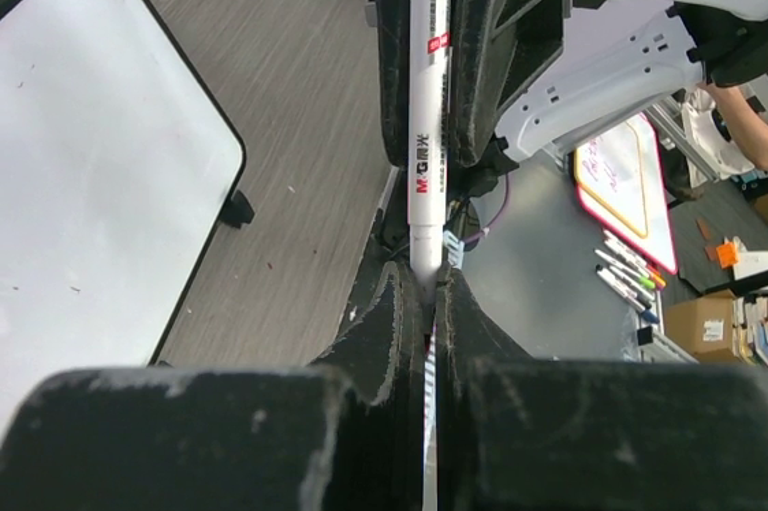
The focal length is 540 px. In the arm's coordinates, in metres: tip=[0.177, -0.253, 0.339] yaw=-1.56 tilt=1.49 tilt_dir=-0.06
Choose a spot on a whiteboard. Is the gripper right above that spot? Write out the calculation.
Whiteboard: at (123, 155)
Going straight down, the gripper lands at: (128, 441)
Gap right in the image ≈ -0.069 m
Gap up in the image ≈ 0.154 m
Image right, in the arm's axes = (cos(yaw), sin(yaw)) = (cos(-1.56), sin(-1.56)) = (0.011, -1.000)
Image up, in the arm's axes = (-sin(yaw), cos(yaw)) = (1.000, 0.011)
Move = gap right × image right + gap up × image up = -0.069 × (0.011, -1.000) + 0.154 × (1.000, 0.011) = (0.153, 0.071) m
Goal = tip + move = (0.177, -0.253) + (0.153, 0.071) = (0.330, -0.182) m
Distance to move = √(0.153² + 0.071²) = 0.169 m
Lined up (within 0.02 m)? 0.169 ≥ 0.02, so no
